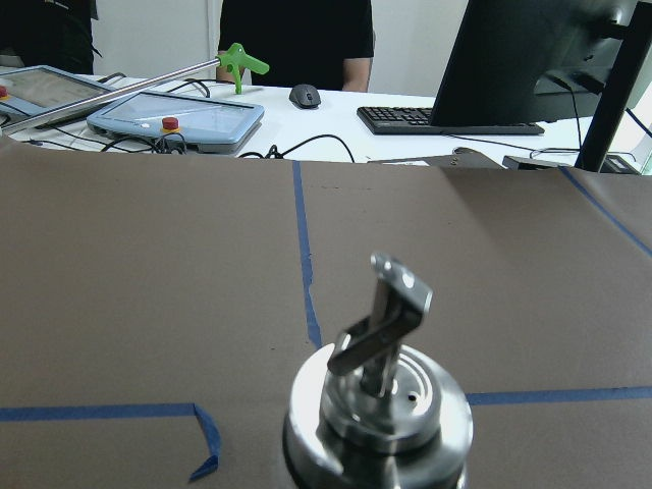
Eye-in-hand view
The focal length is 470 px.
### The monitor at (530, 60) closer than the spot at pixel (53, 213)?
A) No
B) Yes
A

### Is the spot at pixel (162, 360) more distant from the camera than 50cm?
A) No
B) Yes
A

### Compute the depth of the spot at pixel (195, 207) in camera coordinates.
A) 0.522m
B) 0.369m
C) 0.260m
A

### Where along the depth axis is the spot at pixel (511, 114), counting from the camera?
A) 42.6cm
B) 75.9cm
B

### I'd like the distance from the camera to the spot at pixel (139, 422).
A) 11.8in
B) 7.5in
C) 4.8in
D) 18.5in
A

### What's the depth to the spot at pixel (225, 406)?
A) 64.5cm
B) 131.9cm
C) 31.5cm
C

